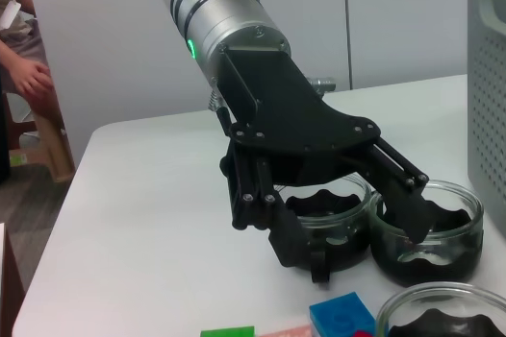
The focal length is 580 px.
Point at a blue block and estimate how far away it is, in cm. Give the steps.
Location: (340, 317)
Edges: (318, 331), (367, 310)
Apparent span = √((367 − 318)² + (331 − 310)²) = 53 px
True span ≈ 3.3 cm
Depth = focal length × true span ÷ apparent span = 580 × 3.3 ÷ 53 = 36.1 cm
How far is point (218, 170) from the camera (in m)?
0.58
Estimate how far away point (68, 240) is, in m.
0.48
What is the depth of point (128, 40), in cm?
76.7
